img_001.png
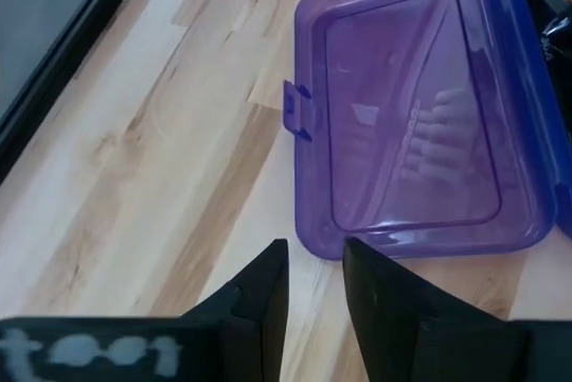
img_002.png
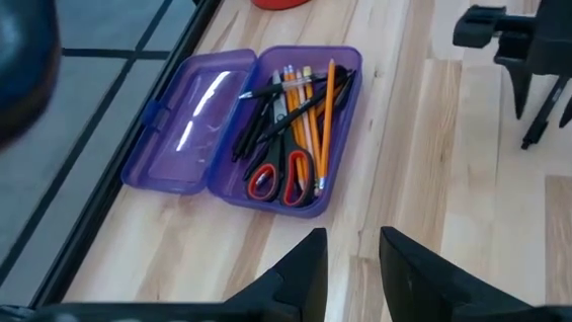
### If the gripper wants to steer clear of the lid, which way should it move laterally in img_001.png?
Left.

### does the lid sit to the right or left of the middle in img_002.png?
Left.

